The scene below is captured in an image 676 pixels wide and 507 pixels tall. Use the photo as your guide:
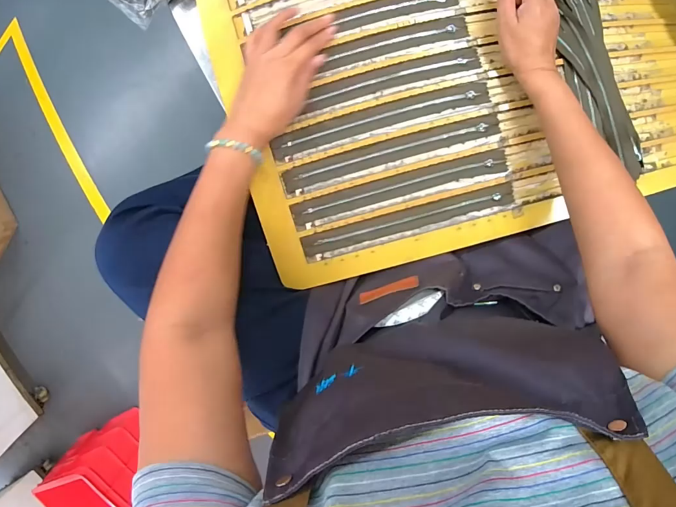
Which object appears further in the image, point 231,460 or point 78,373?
point 78,373

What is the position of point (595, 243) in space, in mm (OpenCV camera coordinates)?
(235, -8, 309)

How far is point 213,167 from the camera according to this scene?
377 millimetres

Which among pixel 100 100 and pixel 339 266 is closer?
pixel 339 266

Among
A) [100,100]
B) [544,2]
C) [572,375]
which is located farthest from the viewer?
[100,100]

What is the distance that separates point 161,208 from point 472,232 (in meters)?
0.36

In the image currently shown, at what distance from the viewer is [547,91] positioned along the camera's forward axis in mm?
343

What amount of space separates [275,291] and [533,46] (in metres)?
0.41

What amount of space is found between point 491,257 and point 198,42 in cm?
45.5

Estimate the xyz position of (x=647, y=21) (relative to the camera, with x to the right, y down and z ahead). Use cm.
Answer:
(41.9, -31.5, 34.8)

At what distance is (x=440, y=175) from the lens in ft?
1.45

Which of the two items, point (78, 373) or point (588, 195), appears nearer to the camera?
point (588, 195)

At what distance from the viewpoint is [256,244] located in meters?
0.47

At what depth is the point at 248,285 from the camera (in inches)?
19.08

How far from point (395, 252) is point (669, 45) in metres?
0.51

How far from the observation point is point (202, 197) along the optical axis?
362 mm

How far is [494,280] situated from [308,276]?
8.74 inches

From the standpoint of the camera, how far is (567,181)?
340mm

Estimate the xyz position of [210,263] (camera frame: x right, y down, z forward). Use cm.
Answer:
(-11.4, 0.9, 34.5)

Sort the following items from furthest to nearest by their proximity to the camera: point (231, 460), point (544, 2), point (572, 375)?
point (544, 2) > point (231, 460) > point (572, 375)

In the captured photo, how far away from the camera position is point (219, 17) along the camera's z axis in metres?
0.41

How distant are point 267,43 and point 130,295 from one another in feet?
1.07

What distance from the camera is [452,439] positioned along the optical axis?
22.0cm
